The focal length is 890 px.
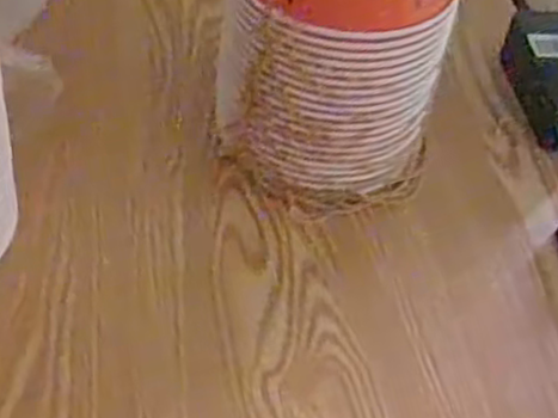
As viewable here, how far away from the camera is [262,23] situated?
58.4 cm

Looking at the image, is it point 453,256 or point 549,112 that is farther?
point 549,112

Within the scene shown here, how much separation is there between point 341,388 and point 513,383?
0.112m

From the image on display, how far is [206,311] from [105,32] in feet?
1.000

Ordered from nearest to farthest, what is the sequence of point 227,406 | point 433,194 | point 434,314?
point 227,406 < point 434,314 < point 433,194

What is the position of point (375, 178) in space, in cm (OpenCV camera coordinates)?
(7.3, -2.4, 67.7)

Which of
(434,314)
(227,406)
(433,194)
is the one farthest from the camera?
(433,194)

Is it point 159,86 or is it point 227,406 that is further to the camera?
point 159,86

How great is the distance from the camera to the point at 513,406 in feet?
1.890

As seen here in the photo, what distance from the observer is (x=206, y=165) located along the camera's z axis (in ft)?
2.245

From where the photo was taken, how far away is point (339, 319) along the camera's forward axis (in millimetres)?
609

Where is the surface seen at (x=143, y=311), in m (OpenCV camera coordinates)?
(-0.090, 0.067, 0.591)

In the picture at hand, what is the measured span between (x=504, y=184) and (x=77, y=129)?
339 millimetres

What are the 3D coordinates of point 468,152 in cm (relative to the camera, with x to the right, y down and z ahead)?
(15.4, -4.7, 72.7)

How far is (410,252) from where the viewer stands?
0.651 metres

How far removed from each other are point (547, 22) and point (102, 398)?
514 millimetres

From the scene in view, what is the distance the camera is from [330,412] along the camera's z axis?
1.839 feet

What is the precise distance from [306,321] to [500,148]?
0.244 m

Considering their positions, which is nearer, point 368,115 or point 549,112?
point 368,115

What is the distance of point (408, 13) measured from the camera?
1.869 feet

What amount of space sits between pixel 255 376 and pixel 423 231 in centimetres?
18.0

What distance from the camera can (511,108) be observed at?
769mm

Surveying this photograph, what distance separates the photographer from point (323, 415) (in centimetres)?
55.9
